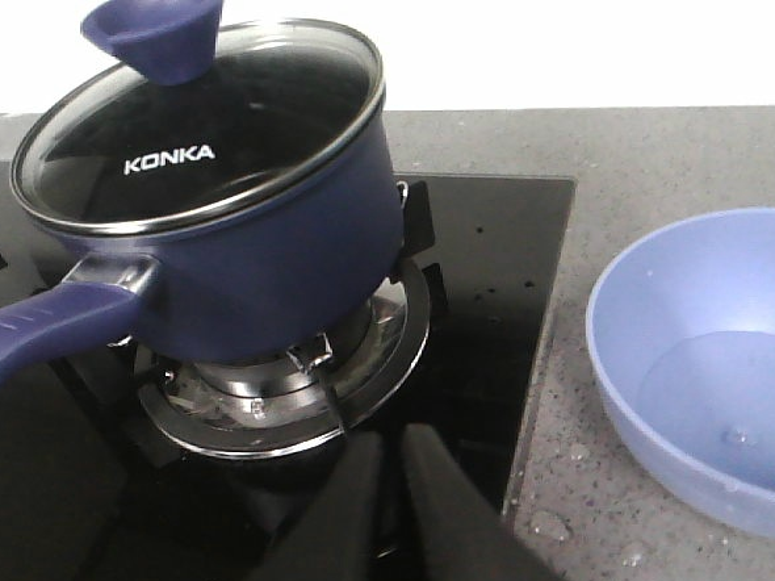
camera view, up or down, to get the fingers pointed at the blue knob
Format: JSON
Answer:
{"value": "up"}
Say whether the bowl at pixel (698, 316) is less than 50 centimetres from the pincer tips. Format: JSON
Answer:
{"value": true}
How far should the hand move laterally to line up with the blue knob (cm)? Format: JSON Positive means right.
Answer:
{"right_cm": -8.5}
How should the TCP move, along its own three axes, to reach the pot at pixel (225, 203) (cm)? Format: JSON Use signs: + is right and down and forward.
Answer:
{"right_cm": -5.9, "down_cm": -2.4, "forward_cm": 12.7}
